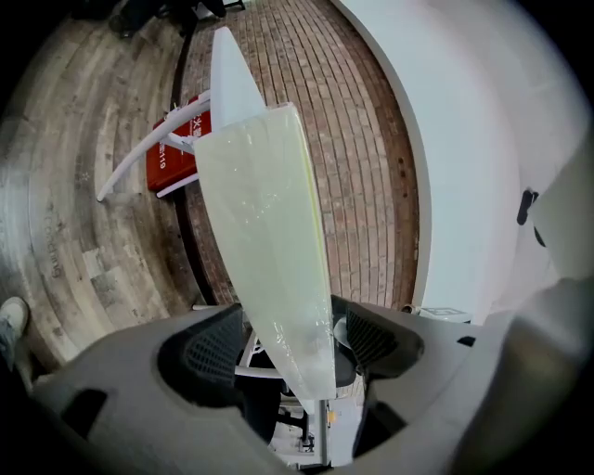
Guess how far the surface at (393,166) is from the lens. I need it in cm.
around 62.5 cm
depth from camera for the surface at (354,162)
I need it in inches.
around 25.1 in
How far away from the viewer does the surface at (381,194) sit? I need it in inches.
around 26.0 in
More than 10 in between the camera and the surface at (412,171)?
yep
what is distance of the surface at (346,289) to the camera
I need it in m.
around 0.781 m
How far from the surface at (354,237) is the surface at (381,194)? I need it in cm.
around 28.0 cm
